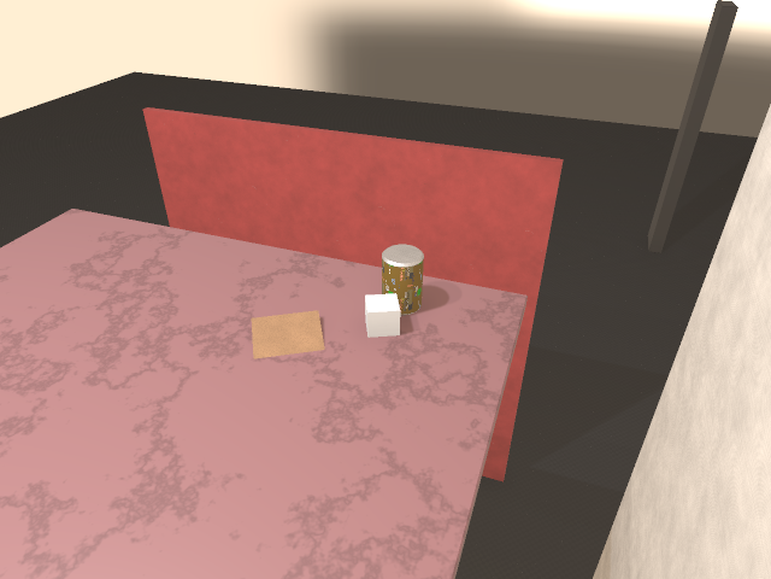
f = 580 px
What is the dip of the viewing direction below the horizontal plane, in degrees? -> Approximately 34 deg
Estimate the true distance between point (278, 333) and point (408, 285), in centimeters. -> Approximately 24 cm
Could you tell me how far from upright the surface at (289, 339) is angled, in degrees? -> Approximately 79 deg
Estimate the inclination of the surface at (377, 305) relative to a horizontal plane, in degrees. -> Approximately 1 deg
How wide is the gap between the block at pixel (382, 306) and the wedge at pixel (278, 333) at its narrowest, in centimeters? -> Approximately 8 cm
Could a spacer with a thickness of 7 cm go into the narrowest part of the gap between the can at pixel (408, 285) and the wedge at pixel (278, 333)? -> Yes
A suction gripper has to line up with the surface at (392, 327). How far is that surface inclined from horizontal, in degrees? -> Approximately 90 deg
